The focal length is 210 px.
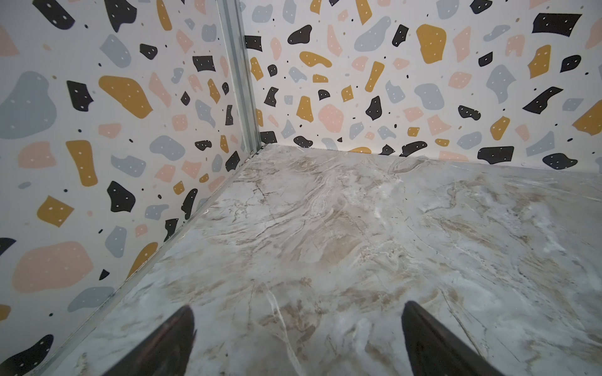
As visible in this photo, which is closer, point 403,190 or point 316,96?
point 403,190

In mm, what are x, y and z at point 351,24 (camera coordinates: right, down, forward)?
(96, -282, 376)

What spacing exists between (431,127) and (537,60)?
161mm

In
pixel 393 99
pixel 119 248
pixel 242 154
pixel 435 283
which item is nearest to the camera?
pixel 435 283

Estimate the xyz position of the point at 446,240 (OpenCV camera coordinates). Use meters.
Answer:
(0.185, 0.055, 0.263)

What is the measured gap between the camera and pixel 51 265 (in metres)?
0.225

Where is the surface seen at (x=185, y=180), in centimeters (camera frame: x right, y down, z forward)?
(-20.2, -2.1, 37.8)

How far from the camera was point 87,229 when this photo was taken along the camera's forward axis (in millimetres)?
251

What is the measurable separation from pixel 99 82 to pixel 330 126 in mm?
391

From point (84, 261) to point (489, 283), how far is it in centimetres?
45.7

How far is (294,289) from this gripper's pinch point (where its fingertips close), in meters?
0.137

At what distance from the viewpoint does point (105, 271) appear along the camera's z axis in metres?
0.274

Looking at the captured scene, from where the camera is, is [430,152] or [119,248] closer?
[119,248]

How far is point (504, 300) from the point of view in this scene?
0.204 metres

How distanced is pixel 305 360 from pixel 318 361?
1.1 centimetres

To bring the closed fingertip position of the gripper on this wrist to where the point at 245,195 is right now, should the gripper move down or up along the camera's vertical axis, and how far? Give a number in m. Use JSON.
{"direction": "up", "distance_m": 0.047}

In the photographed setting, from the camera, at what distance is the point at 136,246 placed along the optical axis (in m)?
0.310

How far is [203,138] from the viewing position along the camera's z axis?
0.406m

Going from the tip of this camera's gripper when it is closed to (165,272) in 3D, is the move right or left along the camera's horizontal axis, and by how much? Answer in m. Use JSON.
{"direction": "left", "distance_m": 0.158}

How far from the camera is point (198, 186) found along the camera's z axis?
16.01 inches

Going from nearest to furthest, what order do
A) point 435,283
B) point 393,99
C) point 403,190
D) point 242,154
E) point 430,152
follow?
point 435,283, point 403,190, point 393,99, point 430,152, point 242,154

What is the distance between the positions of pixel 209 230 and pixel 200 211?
56mm

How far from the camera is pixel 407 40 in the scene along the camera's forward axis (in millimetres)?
365

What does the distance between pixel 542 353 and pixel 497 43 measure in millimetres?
401

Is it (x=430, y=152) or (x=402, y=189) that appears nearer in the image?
(x=402, y=189)

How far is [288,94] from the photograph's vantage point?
475 millimetres

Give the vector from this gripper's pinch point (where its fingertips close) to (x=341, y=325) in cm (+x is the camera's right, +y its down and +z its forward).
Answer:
(4.0, 6.4, 10.0)
